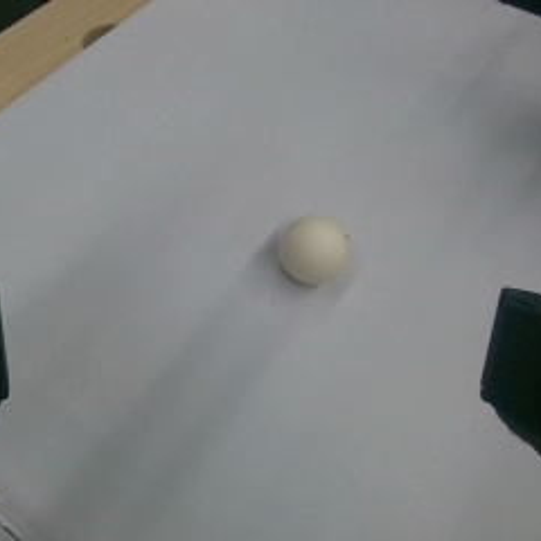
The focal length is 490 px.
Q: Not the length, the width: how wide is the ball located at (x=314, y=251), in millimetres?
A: Roughly 38 millimetres
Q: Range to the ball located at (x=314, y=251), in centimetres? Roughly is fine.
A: Roughly 27 centimetres
